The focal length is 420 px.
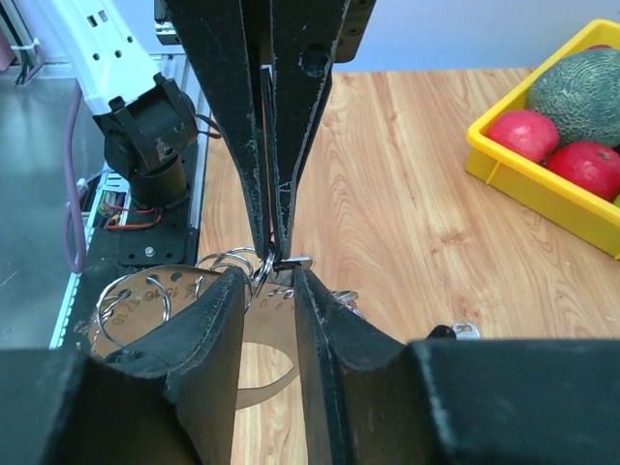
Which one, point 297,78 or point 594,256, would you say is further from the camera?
point 594,256

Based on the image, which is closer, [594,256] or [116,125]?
[116,125]

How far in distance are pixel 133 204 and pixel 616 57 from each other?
559 millimetres

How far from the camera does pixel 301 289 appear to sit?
0.406 ft

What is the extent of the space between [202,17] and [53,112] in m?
0.590

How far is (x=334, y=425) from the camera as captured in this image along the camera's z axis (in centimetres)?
6.4

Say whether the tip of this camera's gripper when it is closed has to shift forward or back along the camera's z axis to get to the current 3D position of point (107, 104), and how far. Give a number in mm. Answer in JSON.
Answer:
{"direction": "forward", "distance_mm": 189}

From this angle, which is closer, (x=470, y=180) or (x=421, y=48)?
(x=470, y=180)

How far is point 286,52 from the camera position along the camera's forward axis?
0.355ft

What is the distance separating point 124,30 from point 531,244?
46.2 cm

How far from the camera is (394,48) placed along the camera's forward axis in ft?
2.216

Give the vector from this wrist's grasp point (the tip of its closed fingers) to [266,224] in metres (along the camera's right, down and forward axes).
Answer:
(0.004, -0.020, 0.002)

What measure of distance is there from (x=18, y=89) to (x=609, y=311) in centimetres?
80.9

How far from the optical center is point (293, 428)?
0.349m

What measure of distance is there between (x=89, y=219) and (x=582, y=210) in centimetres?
53.8

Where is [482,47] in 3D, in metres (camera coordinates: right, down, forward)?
(0.277, -0.298, 0.691)

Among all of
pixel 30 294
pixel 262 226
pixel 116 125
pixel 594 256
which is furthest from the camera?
pixel 594 256

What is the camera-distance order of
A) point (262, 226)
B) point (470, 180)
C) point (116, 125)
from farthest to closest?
point (470, 180), point (116, 125), point (262, 226)

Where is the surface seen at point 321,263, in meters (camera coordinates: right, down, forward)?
(0.011, 0.032, 0.448)

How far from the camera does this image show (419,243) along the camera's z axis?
0.469 metres

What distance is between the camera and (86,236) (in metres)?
0.443

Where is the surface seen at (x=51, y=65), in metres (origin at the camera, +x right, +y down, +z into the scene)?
(-0.416, -0.270, 0.629)

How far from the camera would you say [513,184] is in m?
0.498

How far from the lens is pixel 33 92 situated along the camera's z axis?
58.8cm

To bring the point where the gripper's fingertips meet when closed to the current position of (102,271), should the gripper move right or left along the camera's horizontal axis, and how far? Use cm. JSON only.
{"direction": "left", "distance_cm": 19.9}

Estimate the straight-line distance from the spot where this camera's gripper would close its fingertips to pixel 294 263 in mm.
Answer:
22

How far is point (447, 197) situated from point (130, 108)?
1.199 feet
